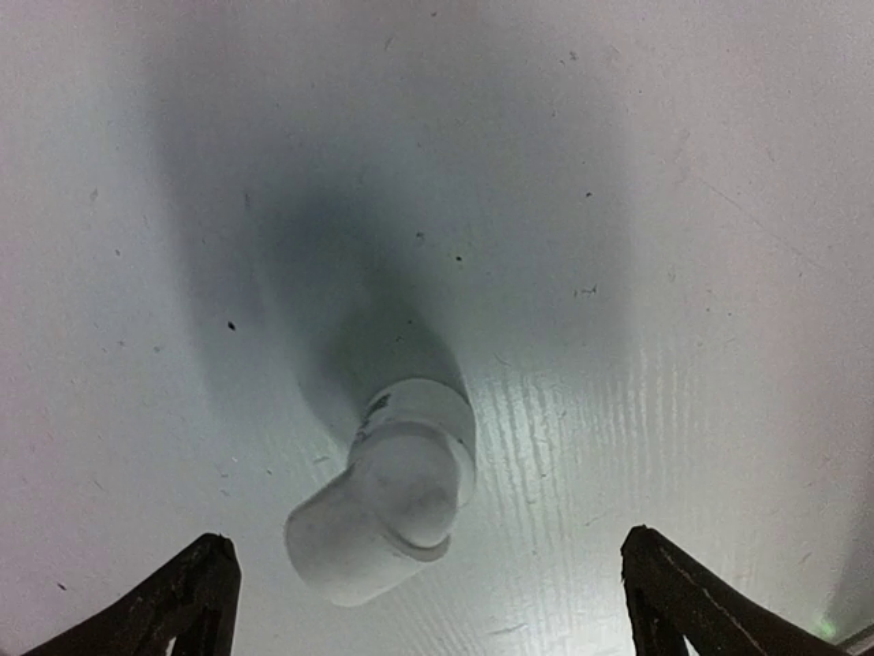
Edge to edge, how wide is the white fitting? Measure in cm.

3.1 centimetres

